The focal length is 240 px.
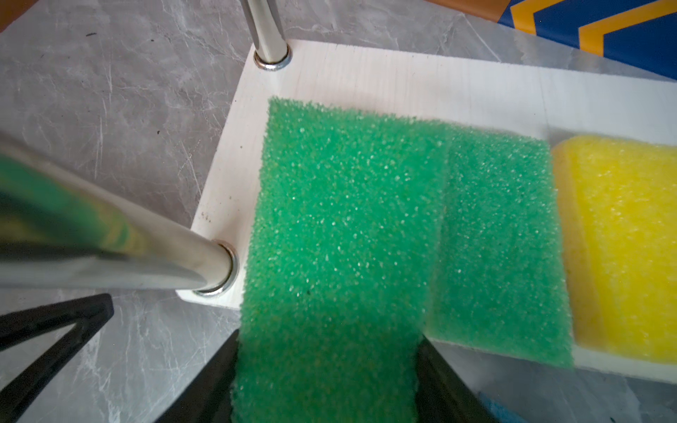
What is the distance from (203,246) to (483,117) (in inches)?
7.86

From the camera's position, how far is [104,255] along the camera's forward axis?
2.52 inches

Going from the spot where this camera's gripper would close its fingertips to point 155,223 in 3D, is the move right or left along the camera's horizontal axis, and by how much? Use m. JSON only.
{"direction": "left", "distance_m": 0.058}

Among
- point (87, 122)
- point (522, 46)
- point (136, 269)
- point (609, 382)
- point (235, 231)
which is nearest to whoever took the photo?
point (136, 269)

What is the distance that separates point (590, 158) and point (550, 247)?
6.5 centimetres

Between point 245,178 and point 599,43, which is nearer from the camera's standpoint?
point 245,178

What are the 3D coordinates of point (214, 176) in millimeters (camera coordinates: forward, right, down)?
(161, -78, -18)

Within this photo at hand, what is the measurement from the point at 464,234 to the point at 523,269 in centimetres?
3.2

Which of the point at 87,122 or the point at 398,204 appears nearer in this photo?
the point at 398,204

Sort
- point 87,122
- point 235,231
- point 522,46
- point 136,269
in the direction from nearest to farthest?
point 136,269
point 235,231
point 87,122
point 522,46

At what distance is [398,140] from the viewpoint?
0.089m

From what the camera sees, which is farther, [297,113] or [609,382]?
[609,382]

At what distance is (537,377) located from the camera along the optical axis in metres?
0.179

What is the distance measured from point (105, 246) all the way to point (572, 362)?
0.613ft

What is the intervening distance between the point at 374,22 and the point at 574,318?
1.083 ft

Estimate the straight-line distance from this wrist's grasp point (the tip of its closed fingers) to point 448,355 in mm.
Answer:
142

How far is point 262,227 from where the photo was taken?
0.279 feet

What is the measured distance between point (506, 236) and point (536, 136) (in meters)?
0.092

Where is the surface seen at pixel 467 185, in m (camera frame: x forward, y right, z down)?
(0.136, 0.079, -0.010)

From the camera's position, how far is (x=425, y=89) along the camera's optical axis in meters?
0.183

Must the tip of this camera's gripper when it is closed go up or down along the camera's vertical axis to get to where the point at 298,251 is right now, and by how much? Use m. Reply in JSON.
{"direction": "up", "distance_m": 0.035}

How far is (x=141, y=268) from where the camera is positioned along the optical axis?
0.259 feet

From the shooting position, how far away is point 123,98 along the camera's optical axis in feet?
0.862

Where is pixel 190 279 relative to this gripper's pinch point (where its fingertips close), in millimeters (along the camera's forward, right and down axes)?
(13, -62, -19)

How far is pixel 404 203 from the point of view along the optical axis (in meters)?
0.086

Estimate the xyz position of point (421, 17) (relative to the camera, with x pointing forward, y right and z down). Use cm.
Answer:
(30.1, 11.6, -22.2)

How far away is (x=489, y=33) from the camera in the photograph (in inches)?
11.55
